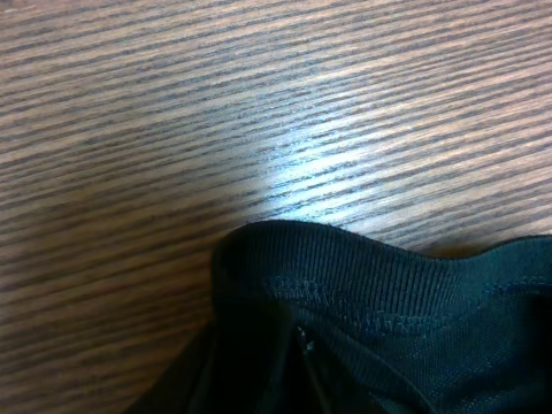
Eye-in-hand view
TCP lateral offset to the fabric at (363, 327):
2.7 cm to the right
